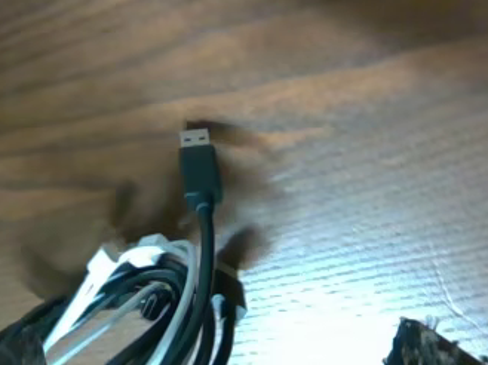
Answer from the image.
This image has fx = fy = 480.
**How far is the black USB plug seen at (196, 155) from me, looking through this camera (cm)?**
around 20 cm

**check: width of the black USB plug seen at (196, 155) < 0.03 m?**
yes

